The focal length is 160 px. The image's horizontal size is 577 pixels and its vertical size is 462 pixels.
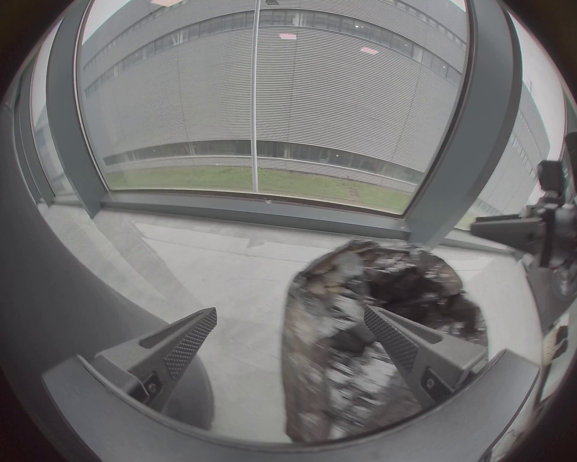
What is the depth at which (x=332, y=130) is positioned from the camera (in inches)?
14.02

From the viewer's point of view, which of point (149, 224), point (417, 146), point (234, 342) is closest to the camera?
point (234, 342)

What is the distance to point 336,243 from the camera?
1.531ft

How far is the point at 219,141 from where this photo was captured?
1.279ft

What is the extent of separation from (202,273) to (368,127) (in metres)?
0.57

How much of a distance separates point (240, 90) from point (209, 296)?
1.653ft

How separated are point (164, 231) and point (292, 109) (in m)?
0.53

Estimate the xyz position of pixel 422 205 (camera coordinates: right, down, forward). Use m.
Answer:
(0.432, -0.087, 0.406)

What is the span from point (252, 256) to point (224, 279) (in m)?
0.09

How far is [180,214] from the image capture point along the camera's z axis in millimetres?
479

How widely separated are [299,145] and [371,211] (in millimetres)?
327

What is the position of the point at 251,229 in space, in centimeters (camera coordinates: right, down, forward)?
(-11.5, -0.7, 46.8)

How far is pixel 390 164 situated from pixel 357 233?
23.9 centimetres

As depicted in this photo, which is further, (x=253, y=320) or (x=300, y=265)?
(x=300, y=265)

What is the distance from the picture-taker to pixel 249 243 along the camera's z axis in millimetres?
433

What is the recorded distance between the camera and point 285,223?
1.559ft

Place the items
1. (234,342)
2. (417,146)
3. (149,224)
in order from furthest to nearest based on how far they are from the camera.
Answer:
(149,224)
(417,146)
(234,342)

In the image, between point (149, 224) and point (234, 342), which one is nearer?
point (234, 342)

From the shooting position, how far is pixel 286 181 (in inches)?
18.63

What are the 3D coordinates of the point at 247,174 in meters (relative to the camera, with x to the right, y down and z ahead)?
(-0.130, -0.181, 0.464)

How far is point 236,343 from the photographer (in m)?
0.26

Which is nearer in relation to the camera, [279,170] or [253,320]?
[253,320]

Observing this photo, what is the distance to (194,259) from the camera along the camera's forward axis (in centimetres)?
38.0
